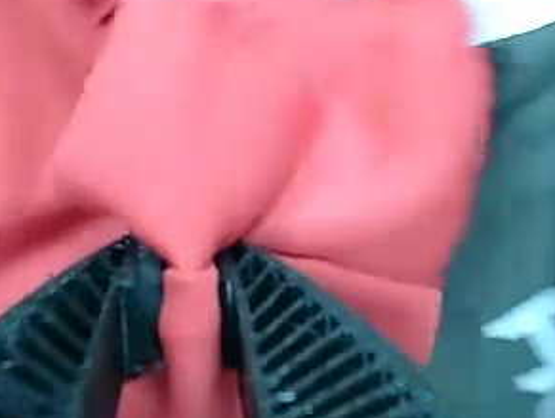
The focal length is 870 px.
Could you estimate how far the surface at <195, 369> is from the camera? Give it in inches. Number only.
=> 5.1
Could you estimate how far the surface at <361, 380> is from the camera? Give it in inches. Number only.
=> 3.9
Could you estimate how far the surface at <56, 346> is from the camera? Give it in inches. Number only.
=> 4.2
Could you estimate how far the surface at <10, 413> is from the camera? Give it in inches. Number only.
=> 3.6
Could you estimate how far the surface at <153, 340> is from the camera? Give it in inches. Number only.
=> 5.0
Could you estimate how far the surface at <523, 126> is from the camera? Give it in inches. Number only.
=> 7.7
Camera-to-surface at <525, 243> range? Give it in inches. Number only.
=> 7.6
